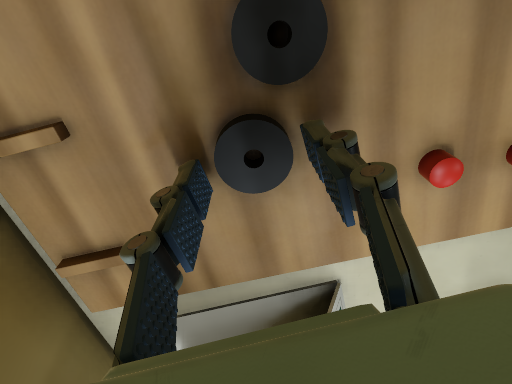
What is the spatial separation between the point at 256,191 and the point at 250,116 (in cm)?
4.9

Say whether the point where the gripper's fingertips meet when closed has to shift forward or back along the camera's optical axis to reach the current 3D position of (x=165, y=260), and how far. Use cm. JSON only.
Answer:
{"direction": "back", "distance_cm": 4.8}

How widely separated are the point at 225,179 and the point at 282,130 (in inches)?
1.89

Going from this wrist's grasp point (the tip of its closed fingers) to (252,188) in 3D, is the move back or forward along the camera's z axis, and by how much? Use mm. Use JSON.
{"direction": "forward", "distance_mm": 30}

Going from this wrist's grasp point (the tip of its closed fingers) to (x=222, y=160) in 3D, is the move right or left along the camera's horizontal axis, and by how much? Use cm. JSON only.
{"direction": "left", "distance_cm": 2.1}

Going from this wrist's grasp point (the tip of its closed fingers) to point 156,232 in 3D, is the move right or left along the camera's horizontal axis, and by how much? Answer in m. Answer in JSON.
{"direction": "left", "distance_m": 0.042}

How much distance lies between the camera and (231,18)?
0.164 meters

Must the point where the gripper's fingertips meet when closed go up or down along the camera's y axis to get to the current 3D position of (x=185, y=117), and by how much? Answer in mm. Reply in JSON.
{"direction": "up", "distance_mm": 36}

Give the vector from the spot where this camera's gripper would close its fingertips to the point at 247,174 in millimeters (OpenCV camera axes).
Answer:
(-5, -1, 25)

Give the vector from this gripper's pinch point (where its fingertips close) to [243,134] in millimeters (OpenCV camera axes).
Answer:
(-7, -24, 12)

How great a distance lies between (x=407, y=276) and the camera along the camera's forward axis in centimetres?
7.0

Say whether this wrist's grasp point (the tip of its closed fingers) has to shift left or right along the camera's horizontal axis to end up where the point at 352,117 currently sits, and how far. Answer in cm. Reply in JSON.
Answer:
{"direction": "right", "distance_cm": 6.2}

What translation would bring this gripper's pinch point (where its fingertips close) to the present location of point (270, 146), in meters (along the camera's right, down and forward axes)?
(0.009, -0.017, 0.016)

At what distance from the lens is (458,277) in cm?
27.8

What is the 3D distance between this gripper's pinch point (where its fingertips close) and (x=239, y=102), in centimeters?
4.9

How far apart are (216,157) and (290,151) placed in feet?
0.152

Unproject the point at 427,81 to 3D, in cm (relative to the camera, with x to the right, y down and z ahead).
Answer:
(10.5, -6.7, 18.4)

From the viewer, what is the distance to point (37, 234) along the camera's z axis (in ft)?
0.751

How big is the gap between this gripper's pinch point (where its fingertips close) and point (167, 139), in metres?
0.067

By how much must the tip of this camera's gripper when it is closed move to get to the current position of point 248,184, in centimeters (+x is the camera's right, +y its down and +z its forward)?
(-0.4, 0.6, 2.9)
